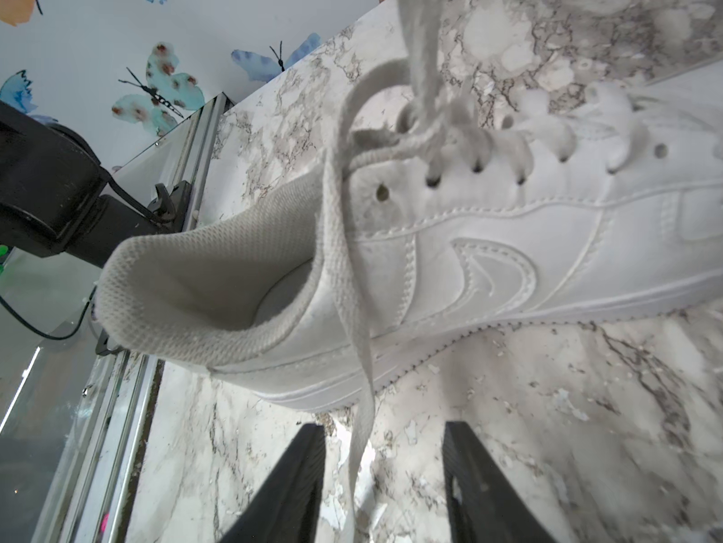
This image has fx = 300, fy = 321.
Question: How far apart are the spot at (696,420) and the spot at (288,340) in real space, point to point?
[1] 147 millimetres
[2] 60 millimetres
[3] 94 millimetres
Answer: [1]

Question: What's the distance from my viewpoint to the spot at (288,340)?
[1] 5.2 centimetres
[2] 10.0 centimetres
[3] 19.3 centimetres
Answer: [2]

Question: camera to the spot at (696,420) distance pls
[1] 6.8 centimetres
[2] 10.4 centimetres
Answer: [2]

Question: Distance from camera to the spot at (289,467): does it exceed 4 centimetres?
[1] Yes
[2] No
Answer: [1]

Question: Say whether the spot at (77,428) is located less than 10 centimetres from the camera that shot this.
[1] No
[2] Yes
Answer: [1]

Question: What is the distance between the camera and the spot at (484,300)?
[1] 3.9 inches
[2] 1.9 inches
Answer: [1]

